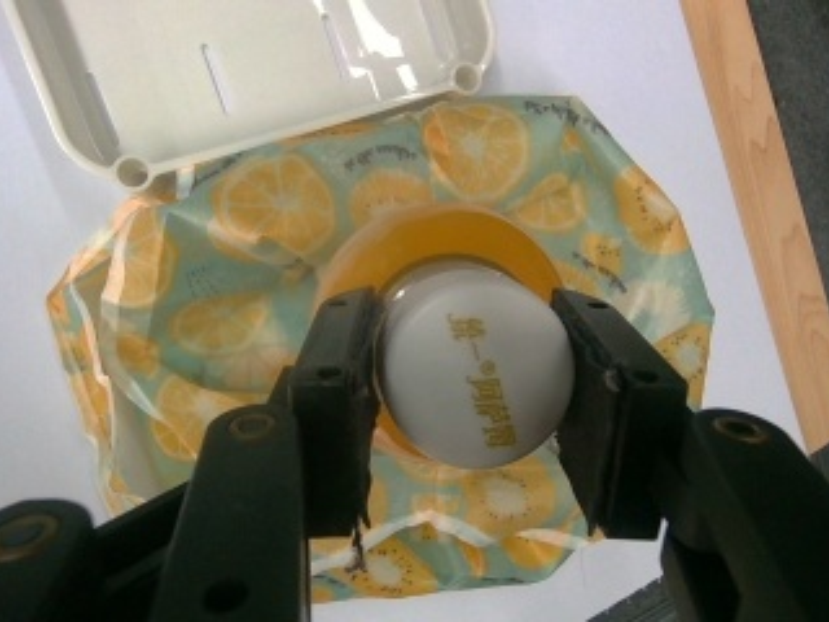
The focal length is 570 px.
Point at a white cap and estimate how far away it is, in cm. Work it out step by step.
Location: (477, 358)
Edge pixels: (383, 348), (571, 386)
Size in pixels = sqrt((571 - 383)^2 + (386 - 348)^2) = 192 px
Physical size: about 3.1 cm
Distance from the camera = focal length * physical size / size in pixels = 570 * 3.1 / 192 = 9.2 cm
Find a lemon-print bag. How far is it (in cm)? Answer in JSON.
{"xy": [182, 296], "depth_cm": 24.3}
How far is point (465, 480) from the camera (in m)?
0.25
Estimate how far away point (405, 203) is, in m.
0.25
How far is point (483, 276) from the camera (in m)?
0.09
